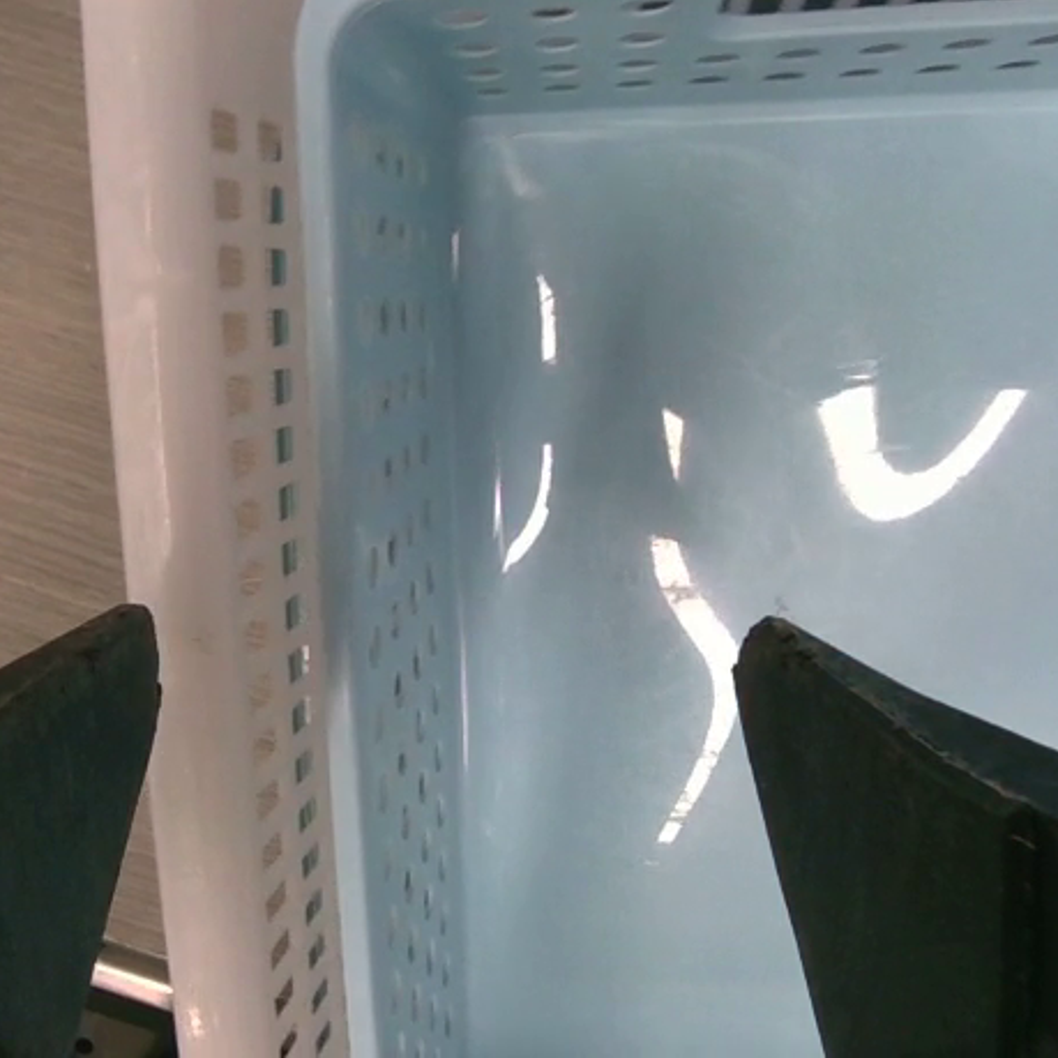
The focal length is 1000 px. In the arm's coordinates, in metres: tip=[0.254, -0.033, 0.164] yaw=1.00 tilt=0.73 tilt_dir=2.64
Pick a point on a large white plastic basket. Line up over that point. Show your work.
Large white plastic basket: pixel (860, 296)
Where the gripper would land: (480, 518)
Error right in the image ≈ 0.098 m
Error up in the image ≈ 0.059 m
Image right, in the arm's axes = (cos(yaw), sin(yaw)) = (cos(1.00), sin(1.00)) = (0.540, 0.841)
Image up, in the arm's axes = (-sin(yaw), cos(yaw)) = (-0.841, 0.540)
Move = error right × image right + error up × image up = 0.098 × (0.540, 0.841) + 0.059 × (-0.841, 0.540) = (0.003, 0.114) m
Target = tip + move = (0.254, -0.033) + (0.003, 0.114) = (0.257, 0.081) m
Distance to move = √(0.003² + 0.114²) = 0.114 m
Lined up to begin with (within 0.02 m)? 0.114 ≥ 0.02, so no
